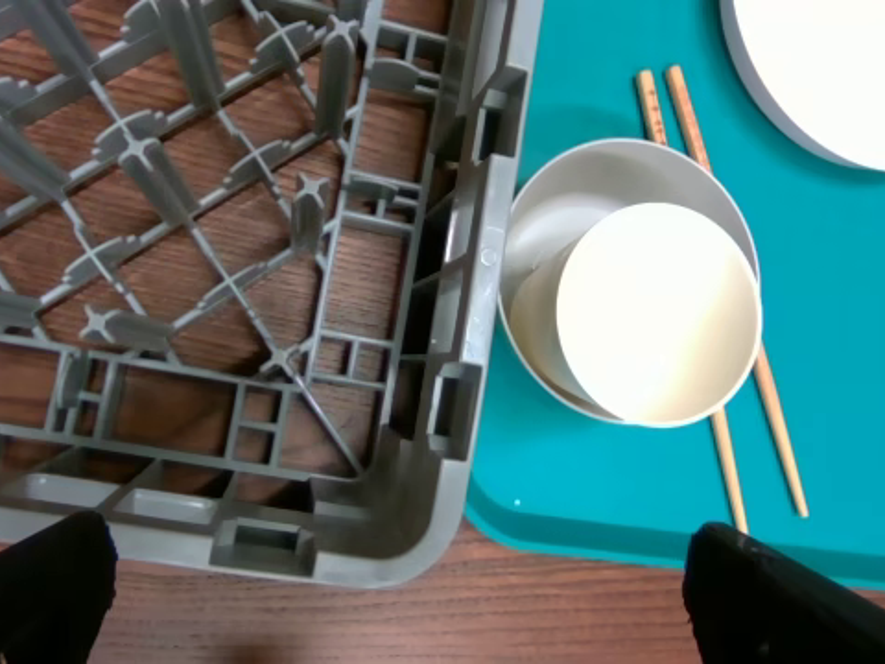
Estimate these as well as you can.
Relative to the gripper, how far over to the left or right is the dish rack @ <222, 508> in centimetres?
5.8 centimetres to the left

Side offset from my fingertips to the white cup @ <635, 307> in centimetres?
8.0 centimetres to the right

Quick one: depth of the white cup @ <635, 307> in centimetres?
20.5 centimetres

